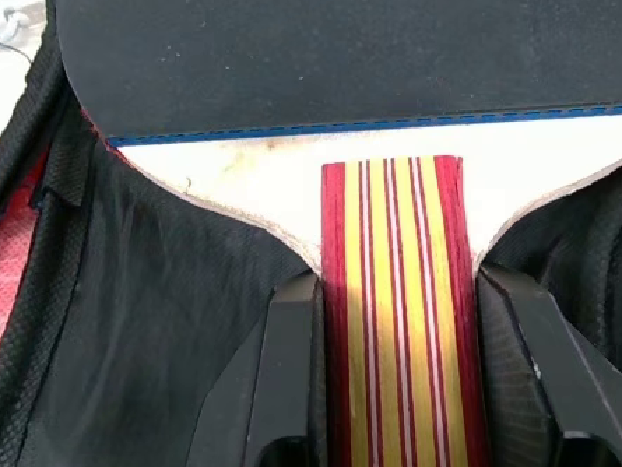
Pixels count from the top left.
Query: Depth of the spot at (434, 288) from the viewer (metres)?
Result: It's 0.084 metres away.
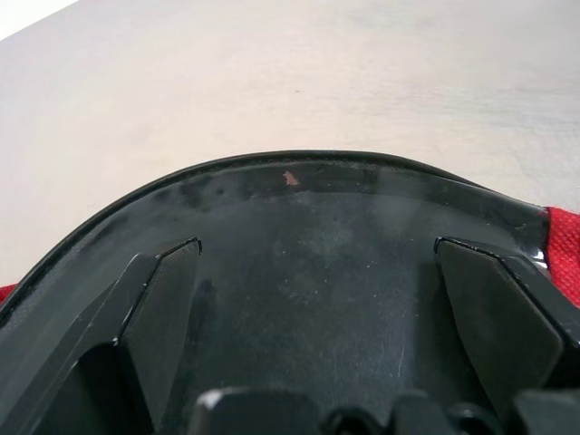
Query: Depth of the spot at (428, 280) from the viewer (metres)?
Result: It's 0.104 metres away.
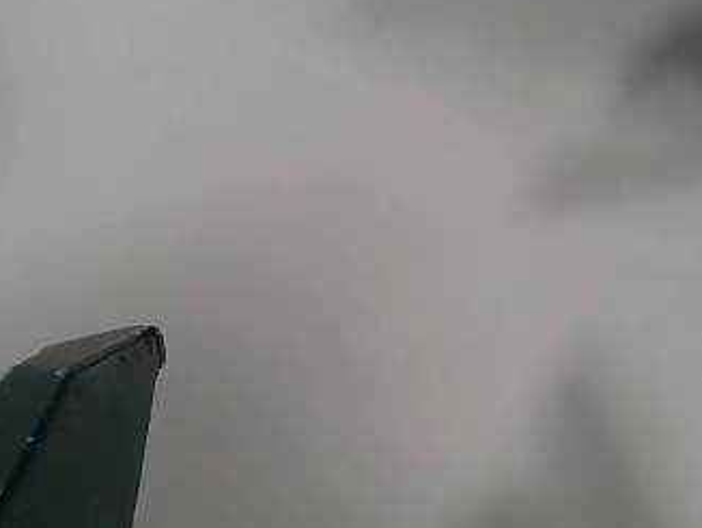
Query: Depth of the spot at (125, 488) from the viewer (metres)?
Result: It's 0.088 metres away.
